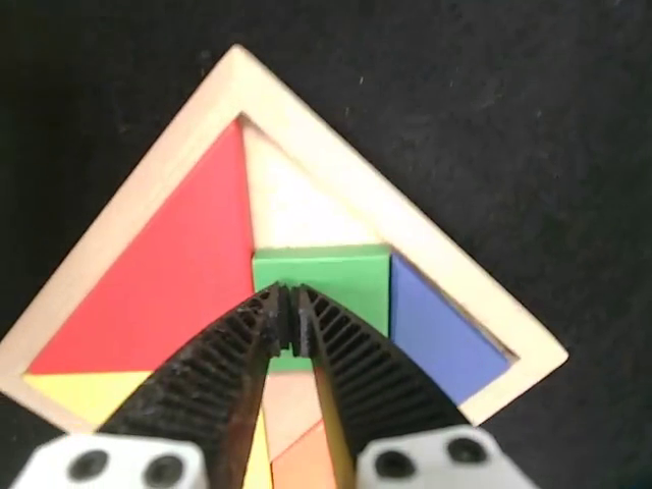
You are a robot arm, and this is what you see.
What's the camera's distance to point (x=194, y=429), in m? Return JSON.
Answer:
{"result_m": 0.083}
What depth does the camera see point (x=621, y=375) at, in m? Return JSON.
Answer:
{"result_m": 0.143}
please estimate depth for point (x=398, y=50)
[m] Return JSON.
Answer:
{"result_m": 0.108}
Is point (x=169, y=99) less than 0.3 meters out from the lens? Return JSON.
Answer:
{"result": true}
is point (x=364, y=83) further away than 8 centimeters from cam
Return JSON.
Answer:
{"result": true}
